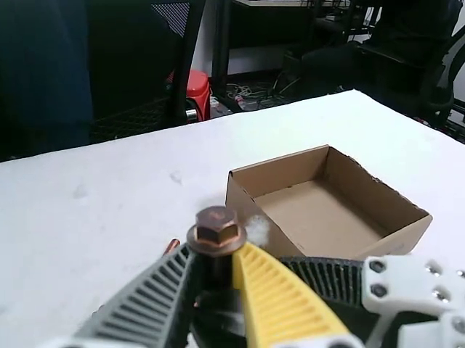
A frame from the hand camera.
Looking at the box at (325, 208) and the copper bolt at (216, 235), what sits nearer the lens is the copper bolt.
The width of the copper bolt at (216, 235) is 1.8 centimetres.
